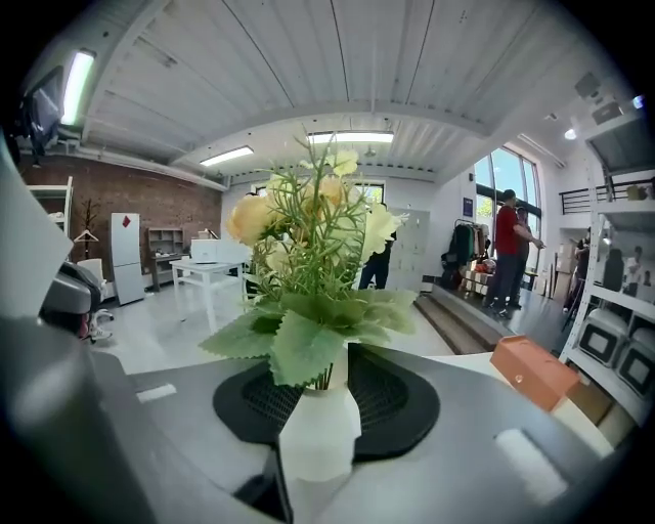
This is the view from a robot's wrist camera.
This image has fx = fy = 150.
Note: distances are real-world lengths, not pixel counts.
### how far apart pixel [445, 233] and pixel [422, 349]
Approx. 2767 mm

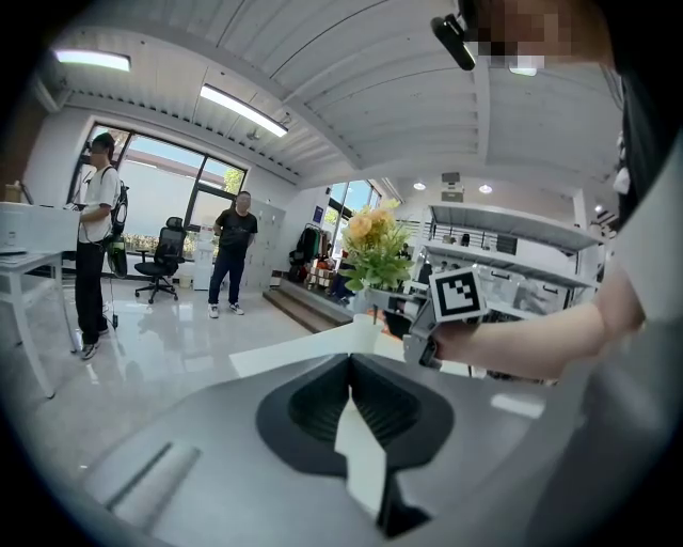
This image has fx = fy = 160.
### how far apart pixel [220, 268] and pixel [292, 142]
Approx. 2360 mm

